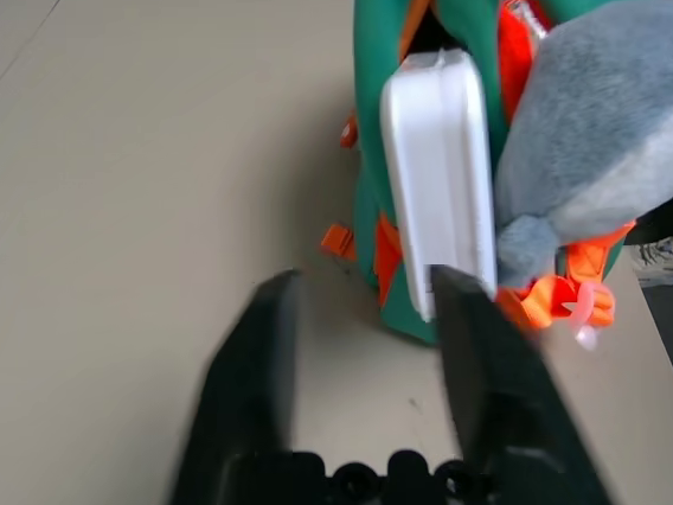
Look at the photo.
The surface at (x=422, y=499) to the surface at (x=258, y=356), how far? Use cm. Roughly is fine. 4
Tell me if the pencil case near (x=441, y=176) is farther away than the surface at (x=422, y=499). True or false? true
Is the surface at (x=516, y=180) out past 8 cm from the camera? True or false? true
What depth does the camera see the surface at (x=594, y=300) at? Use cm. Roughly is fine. 25
